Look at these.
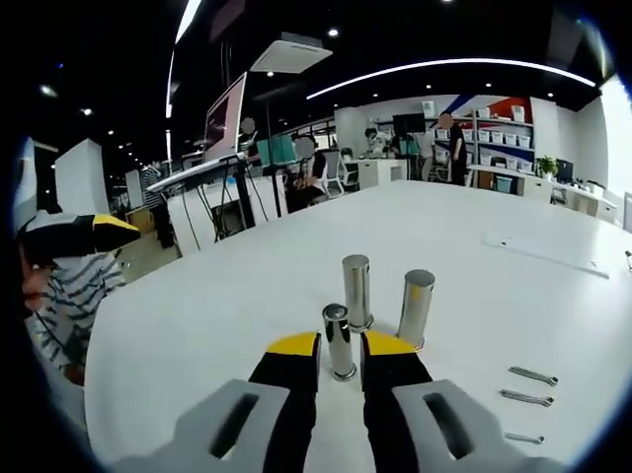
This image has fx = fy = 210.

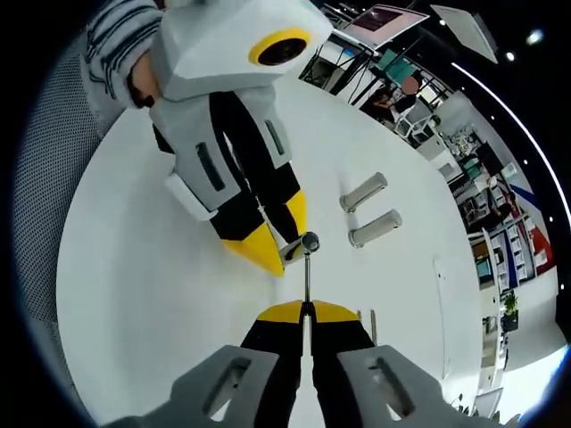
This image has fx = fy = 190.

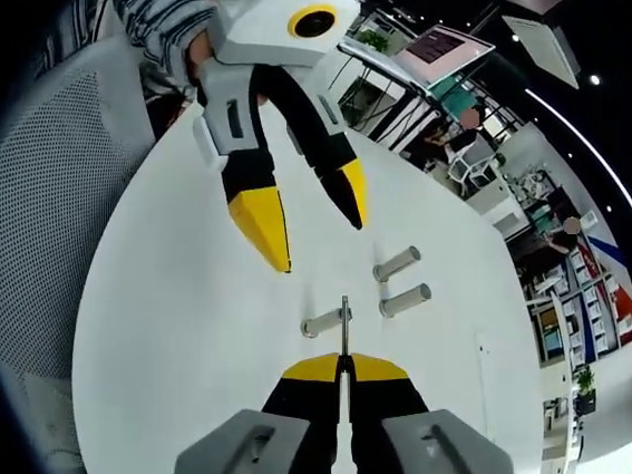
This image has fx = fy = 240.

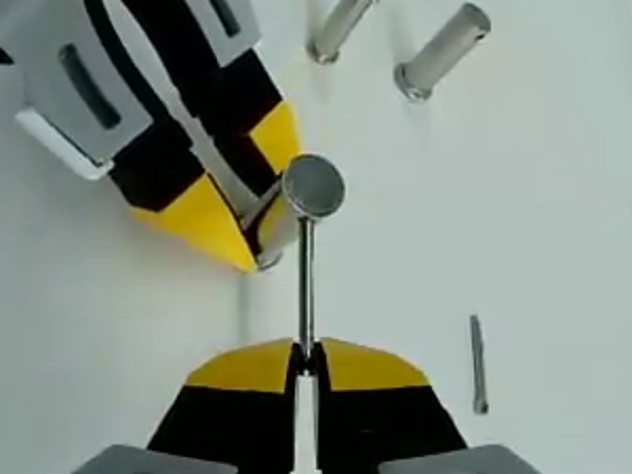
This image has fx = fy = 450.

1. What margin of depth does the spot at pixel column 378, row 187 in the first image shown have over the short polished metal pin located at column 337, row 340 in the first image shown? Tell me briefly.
The gap is 0.663 m.
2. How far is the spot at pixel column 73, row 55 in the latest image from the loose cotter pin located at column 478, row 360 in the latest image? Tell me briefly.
Roughly 0.219 m.
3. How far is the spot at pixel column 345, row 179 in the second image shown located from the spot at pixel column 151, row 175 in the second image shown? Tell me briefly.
My estimate is 0.249 m.
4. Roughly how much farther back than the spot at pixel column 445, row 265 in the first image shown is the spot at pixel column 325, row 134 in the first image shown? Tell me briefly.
Close to 5.273 m.
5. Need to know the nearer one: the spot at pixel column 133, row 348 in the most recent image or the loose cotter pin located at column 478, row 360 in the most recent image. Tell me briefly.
Pretty sure it's the spot at pixel column 133, row 348 in the most recent image.
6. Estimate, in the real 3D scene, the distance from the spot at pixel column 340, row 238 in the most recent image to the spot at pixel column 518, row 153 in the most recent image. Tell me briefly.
0.157 m or so.
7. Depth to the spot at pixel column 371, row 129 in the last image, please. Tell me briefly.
It's about 0.227 m away.
